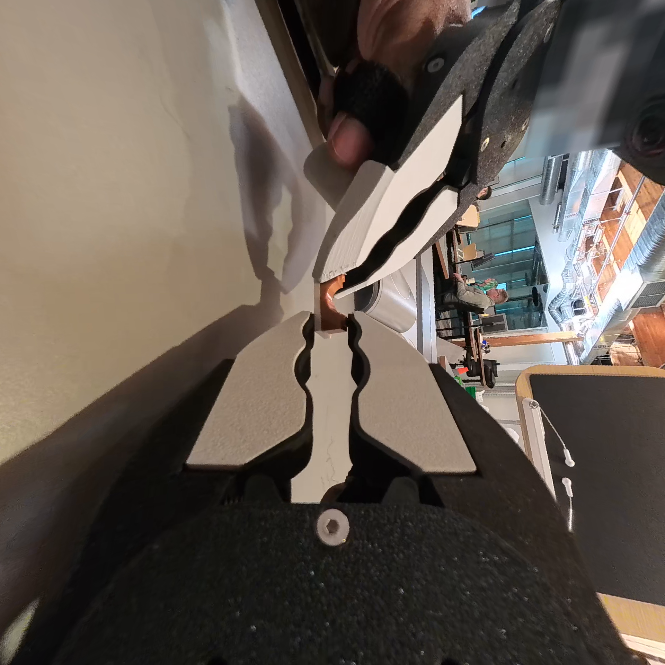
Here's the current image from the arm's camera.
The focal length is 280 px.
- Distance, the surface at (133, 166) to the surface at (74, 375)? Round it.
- 0.08 m
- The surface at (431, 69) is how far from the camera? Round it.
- 0.10 m
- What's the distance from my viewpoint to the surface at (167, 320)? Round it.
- 0.11 m
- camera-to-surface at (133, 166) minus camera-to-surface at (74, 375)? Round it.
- 0.02 m
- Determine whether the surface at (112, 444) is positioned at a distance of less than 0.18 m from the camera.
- Yes
